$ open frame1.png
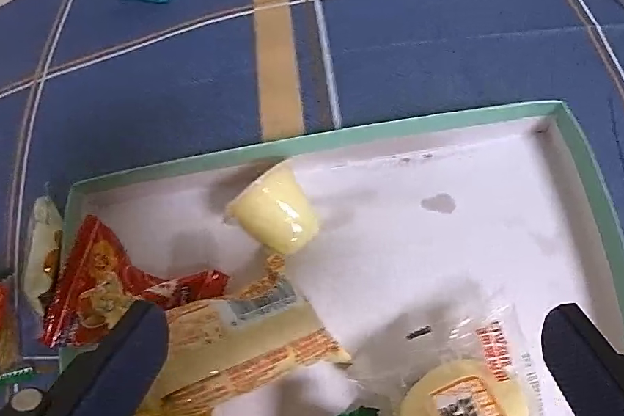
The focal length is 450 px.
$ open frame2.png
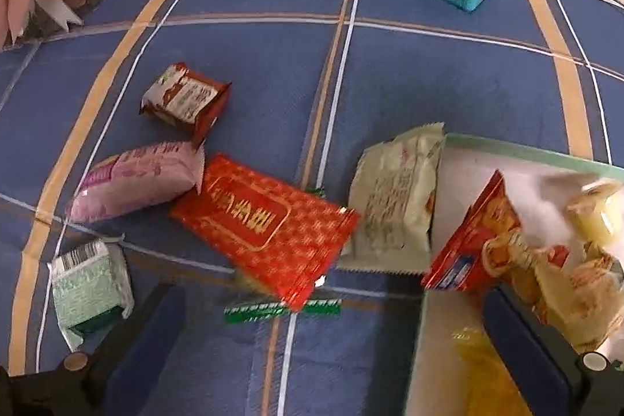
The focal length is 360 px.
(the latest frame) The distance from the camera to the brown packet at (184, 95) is 9.7 in.
